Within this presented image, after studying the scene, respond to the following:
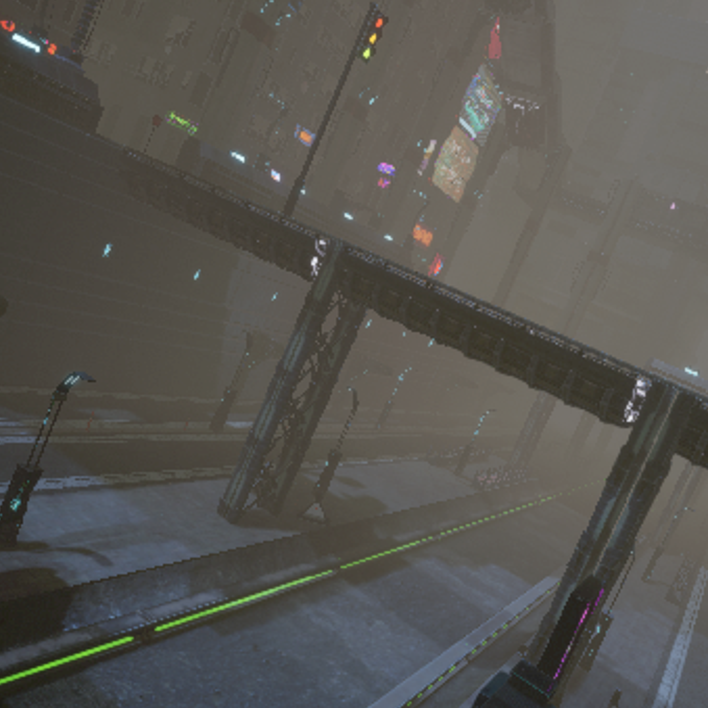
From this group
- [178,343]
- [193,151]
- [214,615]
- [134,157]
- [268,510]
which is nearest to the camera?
[214,615]

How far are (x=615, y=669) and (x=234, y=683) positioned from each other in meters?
16.6

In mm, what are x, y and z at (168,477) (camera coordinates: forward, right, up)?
(30222, -7583, -5256)

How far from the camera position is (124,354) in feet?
125

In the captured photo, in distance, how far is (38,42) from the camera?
3060cm

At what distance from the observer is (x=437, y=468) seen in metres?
48.7

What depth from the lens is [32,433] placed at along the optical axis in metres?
29.6

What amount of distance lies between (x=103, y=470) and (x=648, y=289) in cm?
6545

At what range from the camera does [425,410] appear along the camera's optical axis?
230ft

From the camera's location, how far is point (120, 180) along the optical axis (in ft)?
110

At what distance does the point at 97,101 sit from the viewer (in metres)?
31.9

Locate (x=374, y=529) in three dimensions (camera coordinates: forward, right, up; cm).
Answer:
(3444, 126, -898)

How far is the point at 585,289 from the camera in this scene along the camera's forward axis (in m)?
65.3

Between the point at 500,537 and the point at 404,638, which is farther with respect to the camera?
the point at 500,537

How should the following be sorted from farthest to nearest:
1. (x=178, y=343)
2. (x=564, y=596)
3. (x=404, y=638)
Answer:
(x=178, y=343), (x=404, y=638), (x=564, y=596)

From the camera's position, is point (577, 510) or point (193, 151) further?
point (577, 510)

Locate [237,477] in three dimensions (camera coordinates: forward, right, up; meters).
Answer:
(28.01, -4.44, -4.96)

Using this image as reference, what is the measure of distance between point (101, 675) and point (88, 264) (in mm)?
20570

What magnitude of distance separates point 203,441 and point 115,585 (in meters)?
14.5

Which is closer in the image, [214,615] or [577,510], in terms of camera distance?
[214,615]

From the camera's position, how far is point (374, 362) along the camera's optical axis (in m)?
53.5

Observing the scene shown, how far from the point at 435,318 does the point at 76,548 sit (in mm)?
13483

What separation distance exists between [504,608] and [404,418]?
105 feet
